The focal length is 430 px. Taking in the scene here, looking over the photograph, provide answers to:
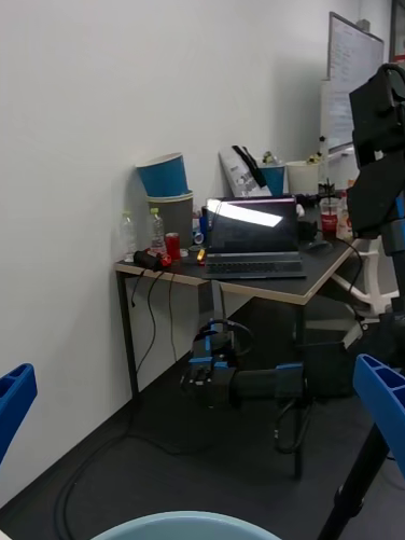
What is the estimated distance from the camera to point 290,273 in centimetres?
147.1

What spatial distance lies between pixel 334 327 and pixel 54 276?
5.431 ft

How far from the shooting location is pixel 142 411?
189.3 cm

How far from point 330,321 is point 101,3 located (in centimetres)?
200.0

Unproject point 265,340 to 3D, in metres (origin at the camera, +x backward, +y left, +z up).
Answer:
(-2.475, -0.362, -0.401)

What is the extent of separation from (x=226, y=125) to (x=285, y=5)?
1.11 meters

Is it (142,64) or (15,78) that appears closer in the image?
(15,78)

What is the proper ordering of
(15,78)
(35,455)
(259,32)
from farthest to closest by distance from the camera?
(259,32), (35,455), (15,78)

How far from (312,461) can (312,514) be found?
0.22 metres

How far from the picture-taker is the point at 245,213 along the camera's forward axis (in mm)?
1672

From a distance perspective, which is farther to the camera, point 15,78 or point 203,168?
point 203,168

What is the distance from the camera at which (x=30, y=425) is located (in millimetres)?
1481

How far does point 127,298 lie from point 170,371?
56.6cm

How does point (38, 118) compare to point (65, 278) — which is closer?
point (38, 118)

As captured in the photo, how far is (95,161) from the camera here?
61.14 inches

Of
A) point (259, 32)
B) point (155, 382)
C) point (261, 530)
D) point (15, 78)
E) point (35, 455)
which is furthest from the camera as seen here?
point (259, 32)

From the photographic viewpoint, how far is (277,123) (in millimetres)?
2853

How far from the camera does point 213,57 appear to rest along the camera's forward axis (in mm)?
2100

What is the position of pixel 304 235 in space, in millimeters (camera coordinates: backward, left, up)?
(-1814, -433, 149)

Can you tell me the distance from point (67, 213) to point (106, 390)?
30.36 inches

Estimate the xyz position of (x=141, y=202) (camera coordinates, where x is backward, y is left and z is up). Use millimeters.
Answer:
(-1806, 261, 292)

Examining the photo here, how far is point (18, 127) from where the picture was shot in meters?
1.27

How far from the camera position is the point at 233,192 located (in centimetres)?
238.5
